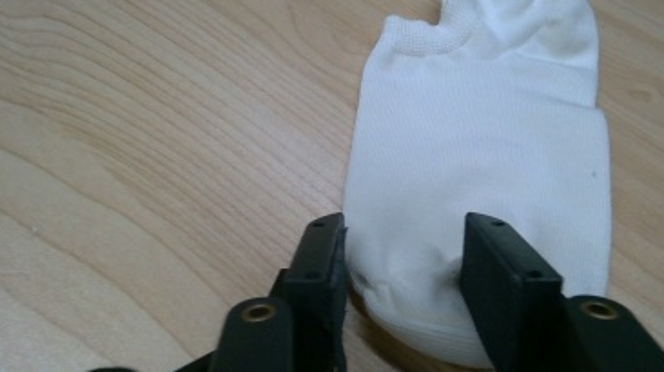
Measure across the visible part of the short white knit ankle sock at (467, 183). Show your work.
Real size ≈ 8.2 cm
Edge pixels: (347, 183), (608, 183)
Apparent size = 608 − 347 = 261 px
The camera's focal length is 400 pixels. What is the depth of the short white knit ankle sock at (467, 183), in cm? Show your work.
Distance from the camera = focal length × real size / apparent size = 400 × 8.2 / 261 = 12.6 cm
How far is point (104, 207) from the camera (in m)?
0.116
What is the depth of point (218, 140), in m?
0.130
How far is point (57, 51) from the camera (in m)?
0.142
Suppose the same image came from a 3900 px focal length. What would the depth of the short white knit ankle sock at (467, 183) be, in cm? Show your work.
Distance from the camera = focal length × real size / apparent size = 3900 × 8.2 / 261 = 122.5 cm
